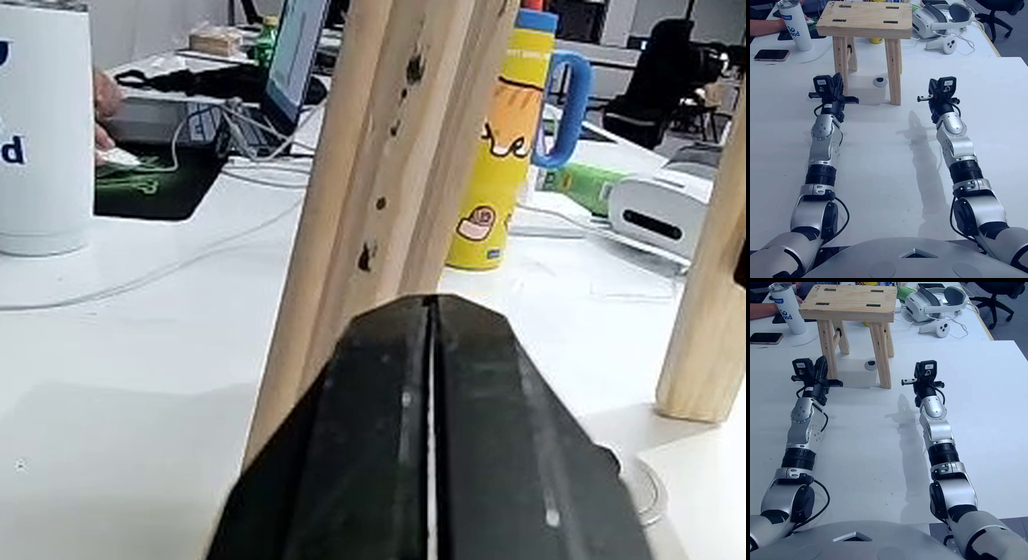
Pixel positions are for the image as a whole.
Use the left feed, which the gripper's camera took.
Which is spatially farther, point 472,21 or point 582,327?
point 582,327

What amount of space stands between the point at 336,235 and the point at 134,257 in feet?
1.22

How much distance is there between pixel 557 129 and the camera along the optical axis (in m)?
0.55

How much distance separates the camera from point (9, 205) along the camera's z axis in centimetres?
44.8

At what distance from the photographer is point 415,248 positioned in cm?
14.6

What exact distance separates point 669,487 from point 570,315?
0.19 metres

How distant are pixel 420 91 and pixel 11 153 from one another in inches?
15.37

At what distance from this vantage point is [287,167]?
0.80m

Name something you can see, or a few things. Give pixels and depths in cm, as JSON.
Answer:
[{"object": "yellow bottle", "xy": [506, 145], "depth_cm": 48.9}]

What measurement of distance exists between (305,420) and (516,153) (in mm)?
457

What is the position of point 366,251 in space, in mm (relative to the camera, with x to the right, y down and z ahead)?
(-1, -6, 146)

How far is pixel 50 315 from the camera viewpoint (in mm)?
384

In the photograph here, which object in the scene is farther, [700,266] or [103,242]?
[103,242]

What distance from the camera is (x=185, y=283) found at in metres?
0.44

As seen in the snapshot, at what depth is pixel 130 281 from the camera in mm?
438

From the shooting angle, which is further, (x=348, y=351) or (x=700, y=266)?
(x=700, y=266)

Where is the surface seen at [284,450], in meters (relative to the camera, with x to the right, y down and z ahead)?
(-0.009, 0.018, 0.069)

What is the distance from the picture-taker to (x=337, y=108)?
14.1cm
